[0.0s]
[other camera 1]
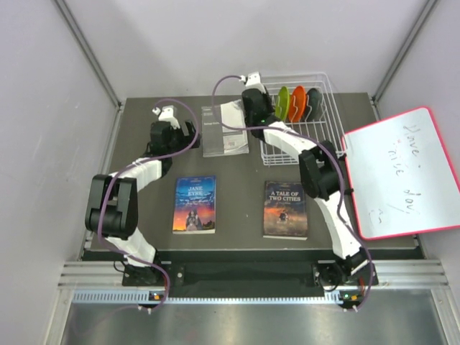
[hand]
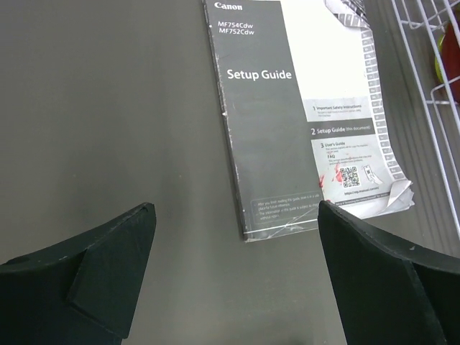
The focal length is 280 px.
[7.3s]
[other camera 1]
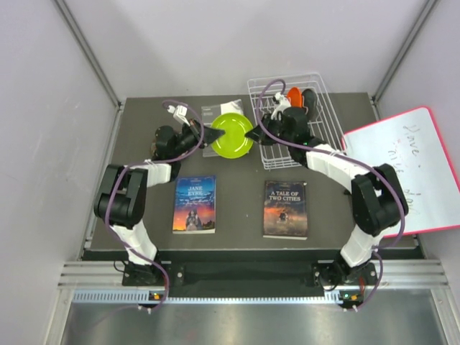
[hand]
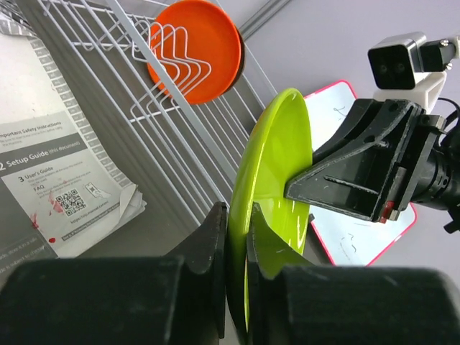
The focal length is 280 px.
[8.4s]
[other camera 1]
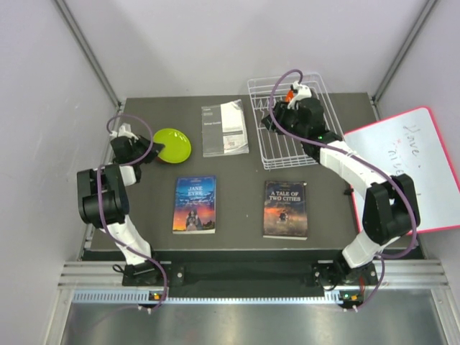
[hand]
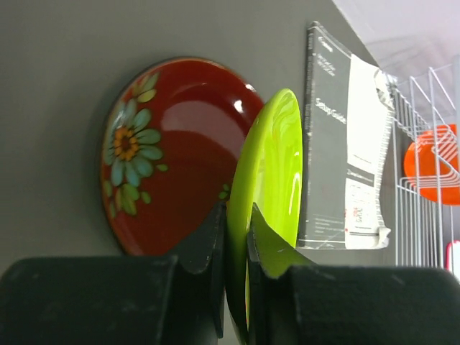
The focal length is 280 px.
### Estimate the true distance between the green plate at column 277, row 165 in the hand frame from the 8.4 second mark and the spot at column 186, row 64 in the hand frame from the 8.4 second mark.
roughly 9.2 centimeters

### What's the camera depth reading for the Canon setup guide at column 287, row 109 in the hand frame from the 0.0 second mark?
roughly 28.5 centimeters

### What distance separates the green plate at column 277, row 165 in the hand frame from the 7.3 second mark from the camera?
roughly 20.5 centimeters

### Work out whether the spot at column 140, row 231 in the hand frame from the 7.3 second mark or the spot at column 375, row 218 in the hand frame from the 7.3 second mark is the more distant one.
the spot at column 140, row 231 in the hand frame from the 7.3 second mark

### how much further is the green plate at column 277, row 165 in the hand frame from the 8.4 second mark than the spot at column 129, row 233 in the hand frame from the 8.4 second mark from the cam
roughly 4.7 centimeters

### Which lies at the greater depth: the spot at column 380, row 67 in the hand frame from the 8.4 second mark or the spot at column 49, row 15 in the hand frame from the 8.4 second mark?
the spot at column 380, row 67 in the hand frame from the 8.4 second mark

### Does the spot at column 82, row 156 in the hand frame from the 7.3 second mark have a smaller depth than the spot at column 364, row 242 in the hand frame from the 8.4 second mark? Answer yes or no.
yes

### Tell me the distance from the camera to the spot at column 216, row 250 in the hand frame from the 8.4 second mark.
roughly 8.5 centimeters

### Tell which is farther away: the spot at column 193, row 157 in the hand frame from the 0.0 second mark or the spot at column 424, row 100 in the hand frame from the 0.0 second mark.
the spot at column 424, row 100 in the hand frame from the 0.0 second mark

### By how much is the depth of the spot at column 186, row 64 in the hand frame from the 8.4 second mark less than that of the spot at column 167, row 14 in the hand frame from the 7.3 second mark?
24.5 centimeters

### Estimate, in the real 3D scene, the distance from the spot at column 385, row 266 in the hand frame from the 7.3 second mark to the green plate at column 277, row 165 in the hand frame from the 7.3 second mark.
roughly 17.3 centimeters

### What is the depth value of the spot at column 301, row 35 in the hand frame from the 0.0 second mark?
roughly 30.6 centimeters

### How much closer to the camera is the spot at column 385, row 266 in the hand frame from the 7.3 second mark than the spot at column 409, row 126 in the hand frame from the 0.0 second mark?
30.3 centimeters

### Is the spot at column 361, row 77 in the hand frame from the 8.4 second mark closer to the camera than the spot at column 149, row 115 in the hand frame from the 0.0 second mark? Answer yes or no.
no

